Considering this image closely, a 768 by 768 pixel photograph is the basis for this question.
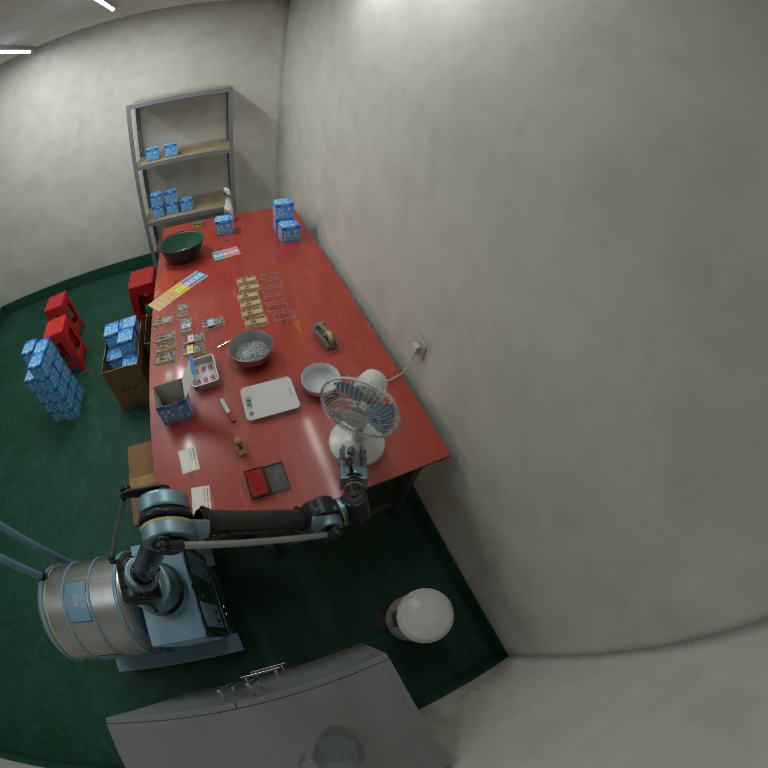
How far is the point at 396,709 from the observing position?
25.41 inches

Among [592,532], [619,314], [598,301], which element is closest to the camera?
[619,314]

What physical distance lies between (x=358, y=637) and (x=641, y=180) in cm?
200.1

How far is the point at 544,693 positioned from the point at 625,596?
443mm

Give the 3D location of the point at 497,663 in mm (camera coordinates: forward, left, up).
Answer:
(1263, -556, -1368)

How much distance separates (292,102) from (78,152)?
210.4cm

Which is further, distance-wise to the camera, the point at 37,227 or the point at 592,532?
the point at 37,227

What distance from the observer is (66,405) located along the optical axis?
1725mm

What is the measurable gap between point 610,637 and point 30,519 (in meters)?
3.072

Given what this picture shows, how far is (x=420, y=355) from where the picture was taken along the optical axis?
1.437m

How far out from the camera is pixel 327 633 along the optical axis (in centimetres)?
140.4

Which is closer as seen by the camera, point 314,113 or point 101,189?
point 314,113

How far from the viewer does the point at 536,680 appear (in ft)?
2.826

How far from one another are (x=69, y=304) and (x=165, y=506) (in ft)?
10.140

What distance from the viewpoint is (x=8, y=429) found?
161.2cm

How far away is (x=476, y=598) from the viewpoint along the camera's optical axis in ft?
4.882

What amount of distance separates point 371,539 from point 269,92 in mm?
3784

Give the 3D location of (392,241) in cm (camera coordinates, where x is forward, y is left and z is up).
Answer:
(141.4, -3.6, 61.1)

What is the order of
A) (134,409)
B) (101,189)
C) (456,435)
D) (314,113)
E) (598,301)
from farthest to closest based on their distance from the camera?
(101,189) > (134,409) > (314,113) > (456,435) > (598,301)

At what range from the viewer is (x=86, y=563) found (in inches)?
34.37

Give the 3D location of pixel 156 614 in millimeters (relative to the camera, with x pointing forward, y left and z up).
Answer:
(821, 768, -779)

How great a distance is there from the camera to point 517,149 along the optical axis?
704mm
